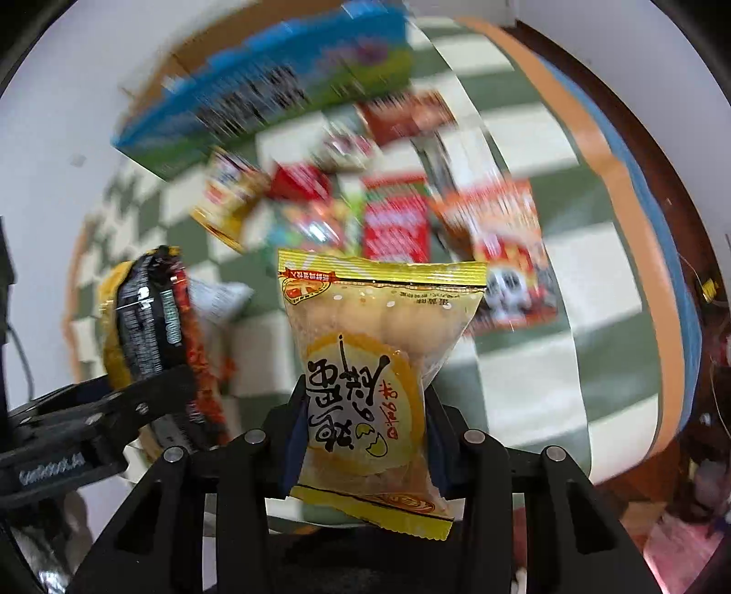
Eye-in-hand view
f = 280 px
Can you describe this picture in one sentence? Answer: Black robot gripper jaws hold a clear and yellow snack packet above a green and white checkered surface, where various colourful packets and an open box are lying.
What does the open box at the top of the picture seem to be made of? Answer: Printed cardboard
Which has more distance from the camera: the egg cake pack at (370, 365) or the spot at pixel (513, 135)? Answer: the spot at pixel (513, 135)
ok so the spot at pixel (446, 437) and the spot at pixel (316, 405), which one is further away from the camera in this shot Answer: the spot at pixel (316, 405)
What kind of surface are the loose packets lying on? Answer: A green and white checkered cloth or mat
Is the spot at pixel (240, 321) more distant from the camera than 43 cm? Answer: no
